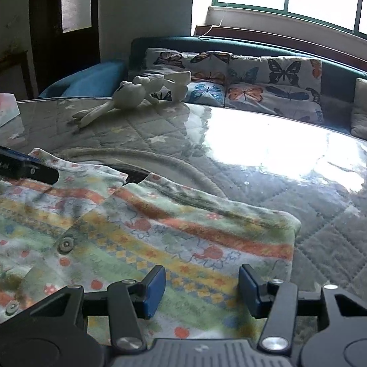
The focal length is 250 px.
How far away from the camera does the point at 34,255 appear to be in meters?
0.17

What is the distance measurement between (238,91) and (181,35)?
0.68 metres

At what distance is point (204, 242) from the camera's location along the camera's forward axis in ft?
0.62

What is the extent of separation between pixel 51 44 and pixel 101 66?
1249 millimetres

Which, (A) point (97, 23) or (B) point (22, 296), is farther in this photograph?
(A) point (97, 23)

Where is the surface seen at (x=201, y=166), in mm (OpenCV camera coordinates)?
(20, -19, 276)

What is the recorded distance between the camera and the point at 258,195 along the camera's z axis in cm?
23.6

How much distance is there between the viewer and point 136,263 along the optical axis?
6.82 inches

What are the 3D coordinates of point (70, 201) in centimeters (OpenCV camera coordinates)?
(-11.1, 1.6, 22.6)

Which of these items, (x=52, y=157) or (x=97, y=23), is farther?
(x=97, y=23)

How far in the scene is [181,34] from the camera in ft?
5.21

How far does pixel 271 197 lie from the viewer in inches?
9.22

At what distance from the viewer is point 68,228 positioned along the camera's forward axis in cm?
19.4

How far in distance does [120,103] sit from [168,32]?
1.54 metres

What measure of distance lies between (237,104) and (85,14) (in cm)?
190.3

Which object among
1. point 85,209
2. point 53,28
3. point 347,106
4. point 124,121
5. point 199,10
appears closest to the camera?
point 85,209

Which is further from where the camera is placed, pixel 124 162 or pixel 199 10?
pixel 199 10

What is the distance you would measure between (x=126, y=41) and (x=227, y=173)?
6.144 ft

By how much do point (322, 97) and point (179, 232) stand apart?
63.00 inches

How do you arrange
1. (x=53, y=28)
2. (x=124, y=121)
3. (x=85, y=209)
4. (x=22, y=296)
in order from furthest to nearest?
(x=53, y=28)
(x=124, y=121)
(x=85, y=209)
(x=22, y=296)

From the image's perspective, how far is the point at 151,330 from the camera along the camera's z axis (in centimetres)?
13.2

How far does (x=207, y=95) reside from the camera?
133.5 centimetres

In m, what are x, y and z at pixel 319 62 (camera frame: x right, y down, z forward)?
(0.835, -0.799, 1.268)
